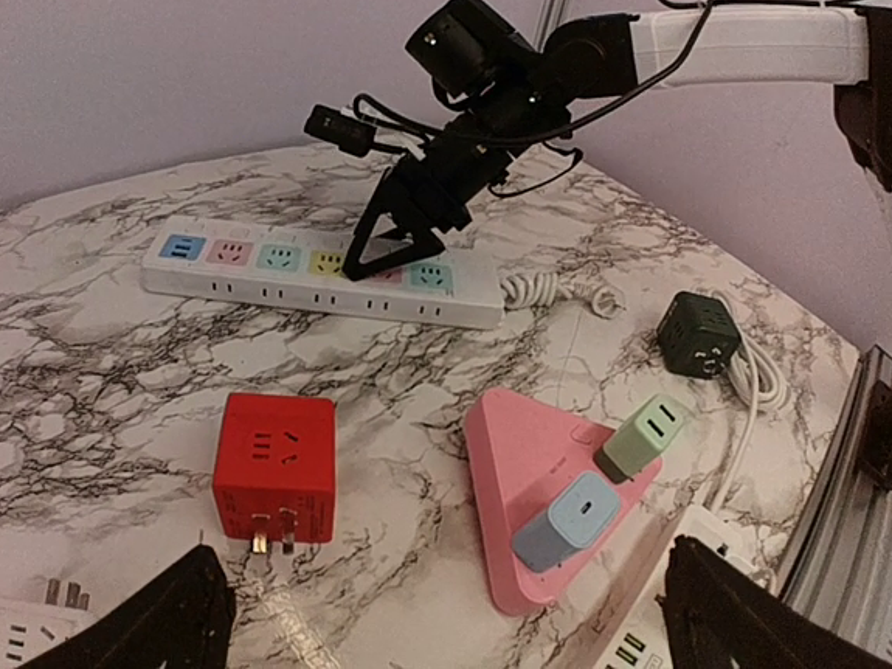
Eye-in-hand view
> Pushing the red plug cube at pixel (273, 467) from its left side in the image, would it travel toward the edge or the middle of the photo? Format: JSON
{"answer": "the middle"}
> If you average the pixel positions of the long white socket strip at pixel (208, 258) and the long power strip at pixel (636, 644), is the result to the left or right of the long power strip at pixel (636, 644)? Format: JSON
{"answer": "left"}
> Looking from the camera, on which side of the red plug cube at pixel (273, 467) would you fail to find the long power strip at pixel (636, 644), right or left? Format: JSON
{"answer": "left"}
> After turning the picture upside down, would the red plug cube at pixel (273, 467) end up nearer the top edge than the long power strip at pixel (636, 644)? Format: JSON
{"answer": "no"}
